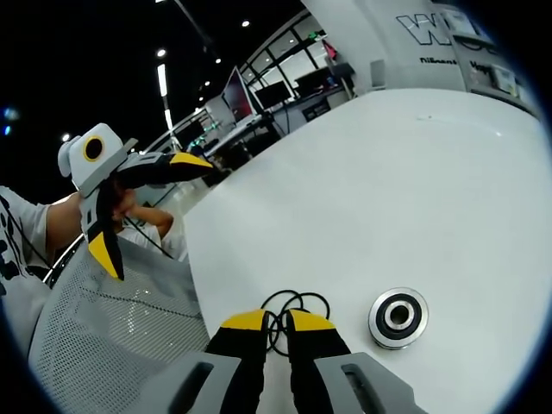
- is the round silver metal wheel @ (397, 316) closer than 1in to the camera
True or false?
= False
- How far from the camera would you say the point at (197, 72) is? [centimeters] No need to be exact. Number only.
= 277
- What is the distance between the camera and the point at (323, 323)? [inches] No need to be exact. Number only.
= 3
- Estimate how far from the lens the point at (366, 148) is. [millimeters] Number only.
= 294
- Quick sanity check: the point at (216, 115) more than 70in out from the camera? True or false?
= True
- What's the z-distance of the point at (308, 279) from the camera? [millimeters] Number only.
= 164
